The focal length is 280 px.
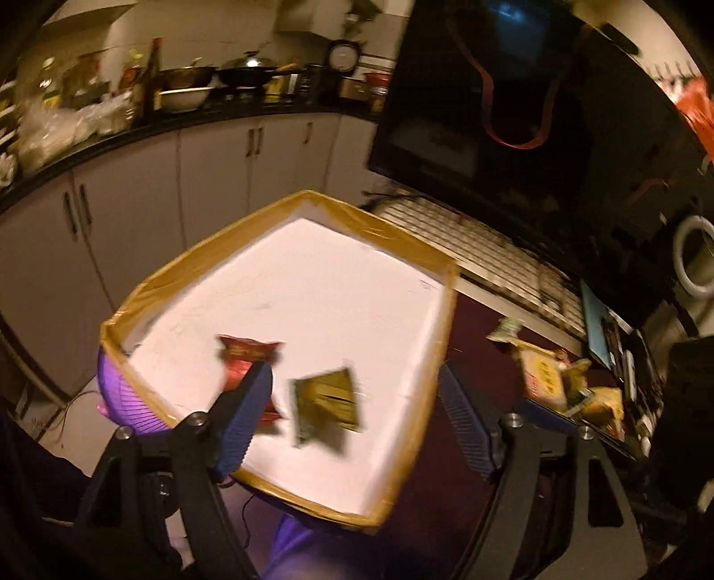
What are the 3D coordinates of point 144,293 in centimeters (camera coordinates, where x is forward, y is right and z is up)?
(17.4, -16.8, 0.1)

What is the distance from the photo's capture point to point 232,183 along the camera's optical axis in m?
1.004

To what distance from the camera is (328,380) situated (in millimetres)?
171

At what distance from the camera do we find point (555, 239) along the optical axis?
1.300 ft

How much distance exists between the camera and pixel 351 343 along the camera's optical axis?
0.808 feet

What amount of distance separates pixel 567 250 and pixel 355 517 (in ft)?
1.732

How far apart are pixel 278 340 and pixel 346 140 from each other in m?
1.657

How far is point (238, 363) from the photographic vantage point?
0.167 m

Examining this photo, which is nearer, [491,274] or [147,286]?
[147,286]

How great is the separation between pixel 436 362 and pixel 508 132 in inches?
13.83

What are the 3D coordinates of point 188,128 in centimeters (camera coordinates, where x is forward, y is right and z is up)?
(65.4, -54.0, 54.3)

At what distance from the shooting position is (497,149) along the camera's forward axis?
352 millimetres

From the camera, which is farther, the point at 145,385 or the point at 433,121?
the point at 433,121

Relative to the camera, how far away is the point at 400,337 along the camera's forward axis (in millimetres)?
268

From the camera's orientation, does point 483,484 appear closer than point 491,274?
Yes

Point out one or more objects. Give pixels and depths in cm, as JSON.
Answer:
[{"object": "tape-edged white tray", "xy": [402, 250], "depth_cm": 35.7}]

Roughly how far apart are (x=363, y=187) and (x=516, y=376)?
163.2 cm

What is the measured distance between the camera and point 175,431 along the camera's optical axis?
0.062 m
